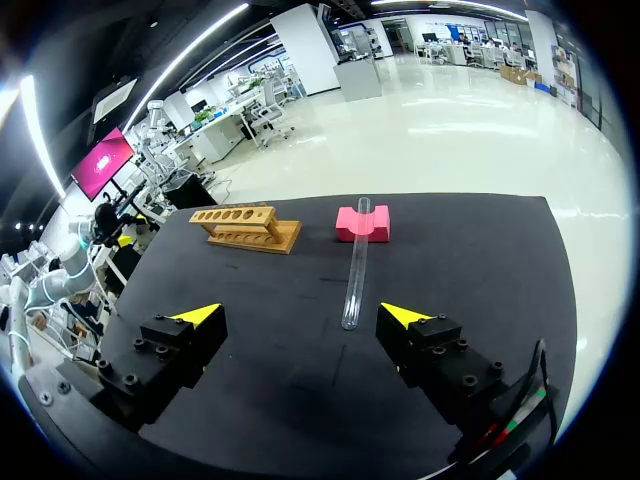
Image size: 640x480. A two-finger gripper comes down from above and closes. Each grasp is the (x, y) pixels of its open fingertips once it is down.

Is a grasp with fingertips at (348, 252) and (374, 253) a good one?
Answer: Yes

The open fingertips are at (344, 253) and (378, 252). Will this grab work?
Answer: Yes

